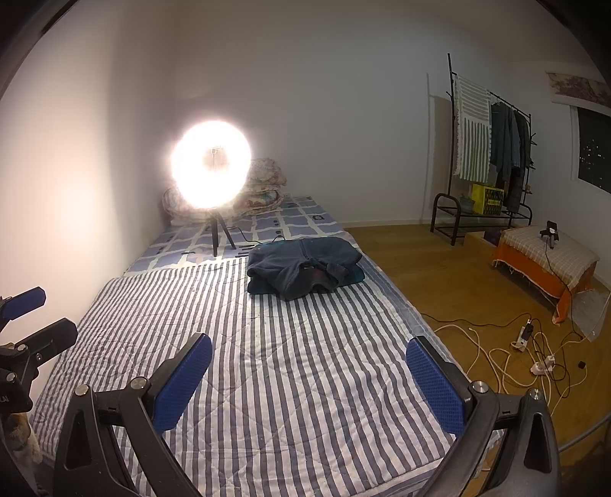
[request] Pixel 107,221 or pixel 360,99, farther from camera?
[reply] pixel 360,99
[request] Can you tell if pixel 288,176 is closer to the camera than pixel 171,391?
[reply] no
[request] how far away is pixel 360,99 from pixel 397,122
[centimetres]
[reply] 44.7 cm
[request] Calculate the distance from pixel 353,311 to pixel 288,176. [centimetres]
[reply] 172.2 cm
[request] Pixel 353,311 is how far from the camera in centimetres?
[reply] 57.9 cm
[request] Okay, pixel 397,122 versus pixel 325,316: which one's closer to the camera?
[reply] pixel 325,316
[request] Kindly provide the distance between pixel 107,221 and pixel 325,316. [centimetres]
[reply] 93.2 cm
